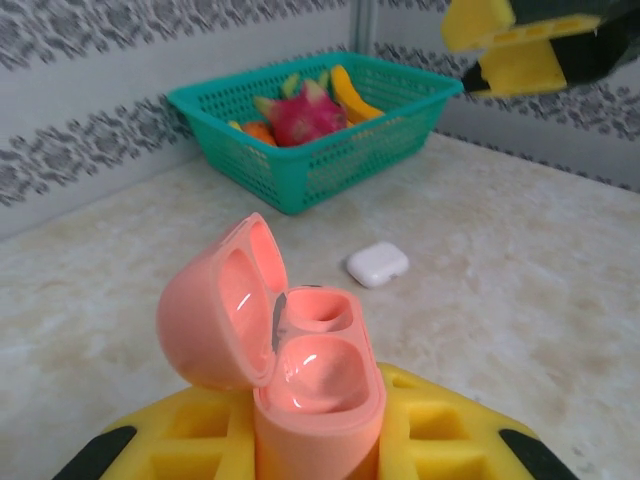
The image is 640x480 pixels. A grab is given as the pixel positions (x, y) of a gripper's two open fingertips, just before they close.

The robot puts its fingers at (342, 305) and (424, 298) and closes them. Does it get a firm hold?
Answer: No

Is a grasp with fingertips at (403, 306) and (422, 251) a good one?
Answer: No

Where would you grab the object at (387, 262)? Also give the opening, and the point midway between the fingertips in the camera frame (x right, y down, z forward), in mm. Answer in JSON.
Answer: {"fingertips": [[338, 271], [415, 269]], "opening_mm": 79, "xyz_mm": [64, 28, 401]}

